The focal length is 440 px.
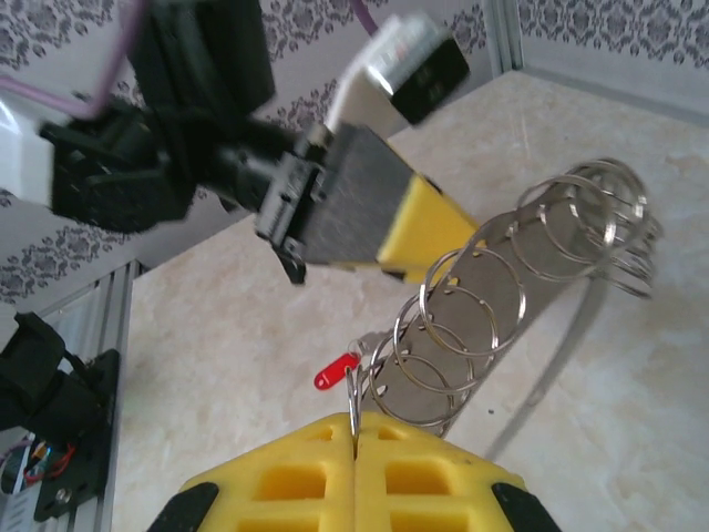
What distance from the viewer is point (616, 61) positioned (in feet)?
1.869

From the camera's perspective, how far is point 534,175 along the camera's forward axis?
507mm

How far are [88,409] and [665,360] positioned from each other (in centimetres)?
53.8

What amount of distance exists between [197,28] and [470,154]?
17.72 inches

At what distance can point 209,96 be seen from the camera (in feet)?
0.722

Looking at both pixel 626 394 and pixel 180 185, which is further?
pixel 626 394

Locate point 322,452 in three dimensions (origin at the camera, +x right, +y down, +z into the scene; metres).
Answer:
(-0.005, 0.030, 0.073)

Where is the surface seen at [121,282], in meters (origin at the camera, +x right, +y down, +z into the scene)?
(-0.378, 0.018, 0.701)

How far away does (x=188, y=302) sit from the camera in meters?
0.587

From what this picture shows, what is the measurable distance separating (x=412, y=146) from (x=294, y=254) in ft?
1.693

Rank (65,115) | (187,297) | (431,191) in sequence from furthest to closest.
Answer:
(187,297), (65,115), (431,191)

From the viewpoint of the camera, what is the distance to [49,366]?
0.425 m

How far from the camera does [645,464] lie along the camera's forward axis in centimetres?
27.2

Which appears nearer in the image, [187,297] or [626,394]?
[626,394]

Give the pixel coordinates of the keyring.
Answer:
(337, 371)

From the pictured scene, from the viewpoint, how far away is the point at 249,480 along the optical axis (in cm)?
6.5

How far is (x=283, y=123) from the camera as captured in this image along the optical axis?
70.0cm

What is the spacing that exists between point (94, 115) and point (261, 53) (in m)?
0.105
